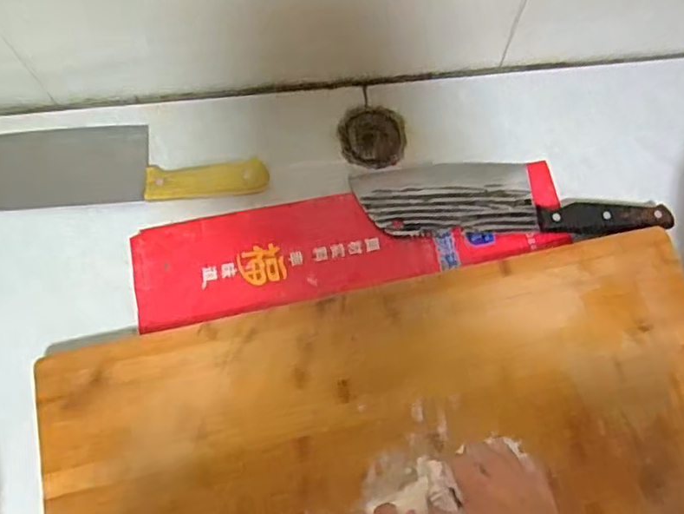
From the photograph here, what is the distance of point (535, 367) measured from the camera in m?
0.52

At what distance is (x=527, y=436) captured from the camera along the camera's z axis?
0.51 m

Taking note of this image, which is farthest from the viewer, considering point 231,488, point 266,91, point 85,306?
point 266,91

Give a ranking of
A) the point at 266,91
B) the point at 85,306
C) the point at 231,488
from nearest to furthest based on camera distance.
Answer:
1. the point at 231,488
2. the point at 85,306
3. the point at 266,91

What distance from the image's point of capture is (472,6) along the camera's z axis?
62.6 cm

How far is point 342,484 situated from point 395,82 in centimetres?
39.4

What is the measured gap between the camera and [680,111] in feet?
2.10

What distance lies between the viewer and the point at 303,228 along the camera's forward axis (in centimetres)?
58.9

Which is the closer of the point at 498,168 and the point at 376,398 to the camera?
the point at 376,398

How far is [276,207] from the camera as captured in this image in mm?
599

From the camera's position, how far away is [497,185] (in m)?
0.60

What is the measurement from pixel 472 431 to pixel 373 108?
0.32 meters

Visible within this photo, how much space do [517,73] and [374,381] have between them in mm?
359

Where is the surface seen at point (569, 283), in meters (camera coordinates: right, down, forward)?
(0.205, 0.024, 0.548)

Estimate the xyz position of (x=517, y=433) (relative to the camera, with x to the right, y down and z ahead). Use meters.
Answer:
(0.147, 0.147, 0.509)

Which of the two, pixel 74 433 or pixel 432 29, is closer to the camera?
pixel 74 433

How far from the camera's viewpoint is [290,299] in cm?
56.9

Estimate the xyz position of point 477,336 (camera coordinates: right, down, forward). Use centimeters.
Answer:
(11.7, 6.9, 53.0)

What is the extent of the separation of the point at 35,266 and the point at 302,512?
0.32 m

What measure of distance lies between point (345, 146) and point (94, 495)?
0.37 metres

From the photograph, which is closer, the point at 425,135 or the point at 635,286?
the point at 635,286

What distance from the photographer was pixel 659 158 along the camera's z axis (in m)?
0.63

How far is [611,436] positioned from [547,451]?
56mm
